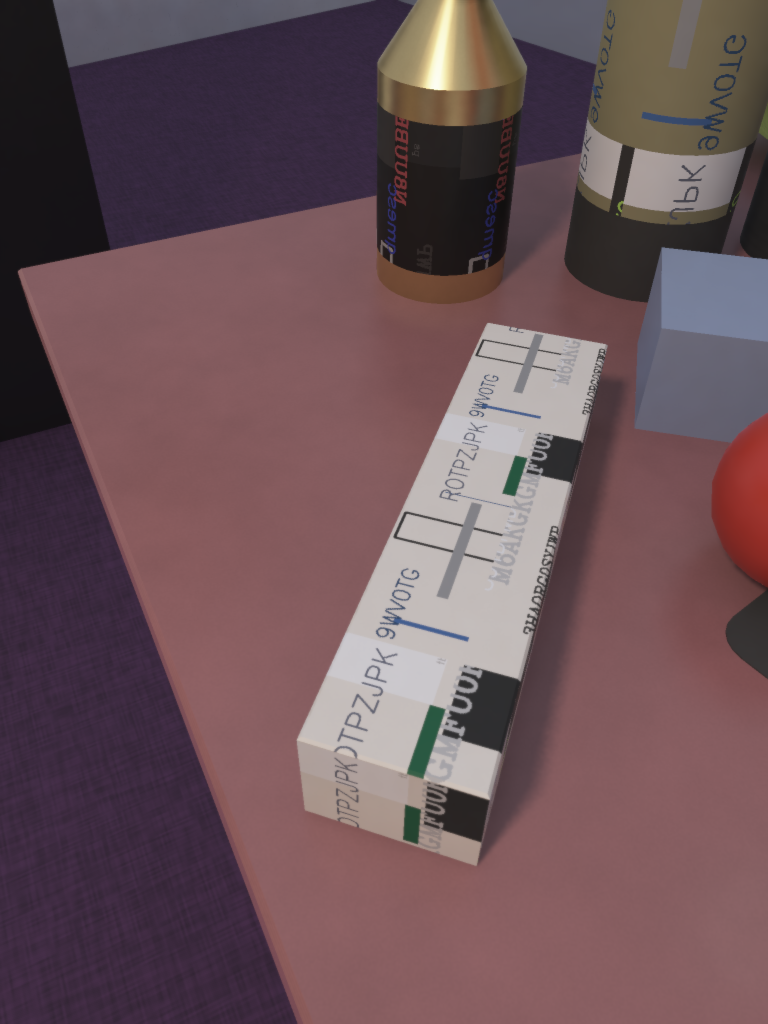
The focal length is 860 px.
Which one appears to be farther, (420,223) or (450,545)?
(420,223)

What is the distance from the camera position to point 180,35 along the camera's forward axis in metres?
3.237

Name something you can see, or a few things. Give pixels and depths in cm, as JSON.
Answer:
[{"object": "box", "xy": [455, 604], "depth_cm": 23.2}]

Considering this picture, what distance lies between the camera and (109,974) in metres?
0.923

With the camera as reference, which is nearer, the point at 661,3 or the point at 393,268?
the point at 661,3

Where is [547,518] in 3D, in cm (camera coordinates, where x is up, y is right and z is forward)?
(-0.2, 4.9, 25.6)

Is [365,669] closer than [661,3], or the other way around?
[365,669]

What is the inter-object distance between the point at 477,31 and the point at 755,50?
0.111 meters

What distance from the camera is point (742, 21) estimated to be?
0.331 m

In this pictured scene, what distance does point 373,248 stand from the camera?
0.453 m

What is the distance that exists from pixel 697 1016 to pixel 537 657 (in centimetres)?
10.2

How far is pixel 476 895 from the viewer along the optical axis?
0.213 m

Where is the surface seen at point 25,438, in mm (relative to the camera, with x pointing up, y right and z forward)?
(135, -656, 1567)

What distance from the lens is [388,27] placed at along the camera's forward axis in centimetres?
342.0

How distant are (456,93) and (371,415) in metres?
0.134

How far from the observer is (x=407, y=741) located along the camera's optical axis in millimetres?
202

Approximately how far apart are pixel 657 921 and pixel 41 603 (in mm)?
1229

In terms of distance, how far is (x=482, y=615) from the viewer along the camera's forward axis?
9.04 inches
